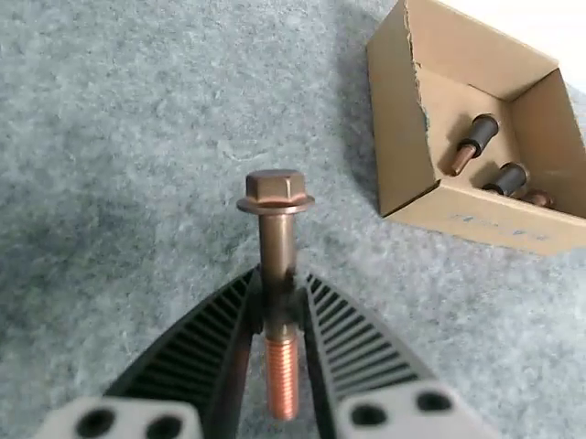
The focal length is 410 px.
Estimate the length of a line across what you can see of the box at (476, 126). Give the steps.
True size ≈ 15.9 cm
Opposite edges: (476, 19), (476, 240)
Size in the image = 240 − 19 = 221 px
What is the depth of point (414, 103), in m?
0.239
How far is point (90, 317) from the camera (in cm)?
16.4
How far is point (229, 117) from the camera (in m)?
0.233
